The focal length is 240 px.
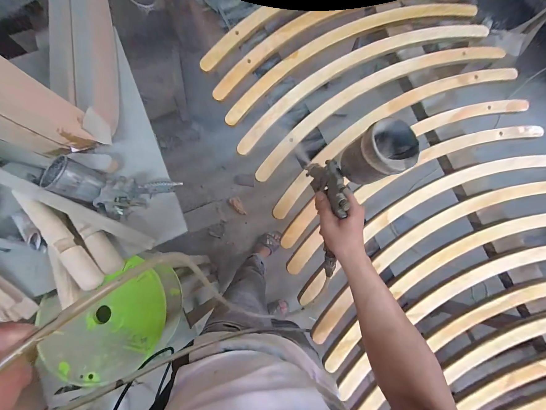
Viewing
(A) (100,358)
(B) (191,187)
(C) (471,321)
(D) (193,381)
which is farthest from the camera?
(B) (191,187)

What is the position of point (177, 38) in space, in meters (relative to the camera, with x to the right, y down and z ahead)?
(-0.636, -1.109, 1.570)

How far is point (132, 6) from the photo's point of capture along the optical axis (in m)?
1.457

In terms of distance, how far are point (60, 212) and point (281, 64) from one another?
0.684 metres

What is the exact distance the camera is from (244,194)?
145.5cm

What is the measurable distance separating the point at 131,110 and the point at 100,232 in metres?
0.344

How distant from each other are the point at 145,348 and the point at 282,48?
35.69 inches

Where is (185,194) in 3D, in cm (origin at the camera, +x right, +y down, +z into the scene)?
(-52.0, -6.4, 140.1)

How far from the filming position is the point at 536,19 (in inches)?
61.22

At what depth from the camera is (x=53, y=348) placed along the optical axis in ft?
1.844

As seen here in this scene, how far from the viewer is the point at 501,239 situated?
705 millimetres

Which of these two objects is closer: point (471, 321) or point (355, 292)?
point (355, 292)

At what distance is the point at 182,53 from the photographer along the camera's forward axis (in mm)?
1620

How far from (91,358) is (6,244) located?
0.335 meters

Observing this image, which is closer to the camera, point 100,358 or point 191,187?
point 100,358

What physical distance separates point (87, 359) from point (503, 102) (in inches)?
52.93

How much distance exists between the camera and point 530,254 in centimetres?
67.7

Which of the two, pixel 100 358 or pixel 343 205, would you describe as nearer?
pixel 343 205

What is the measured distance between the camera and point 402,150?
363 mm

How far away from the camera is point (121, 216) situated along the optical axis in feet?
1.903

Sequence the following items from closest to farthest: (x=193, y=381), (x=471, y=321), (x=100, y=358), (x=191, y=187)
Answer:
1. (x=193, y=381)
2. (x=100, y=358)
3. (x=471, y=321)
4. (x=191, y=187)

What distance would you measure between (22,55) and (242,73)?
2.260 feet

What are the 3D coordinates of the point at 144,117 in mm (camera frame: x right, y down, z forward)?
(-363, -249, 665)
